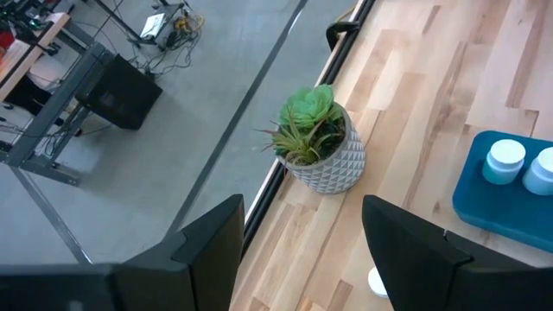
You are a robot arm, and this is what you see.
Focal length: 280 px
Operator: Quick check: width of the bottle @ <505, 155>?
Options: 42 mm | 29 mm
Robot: 42 mm
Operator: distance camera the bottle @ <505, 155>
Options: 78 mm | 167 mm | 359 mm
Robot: 359 mm
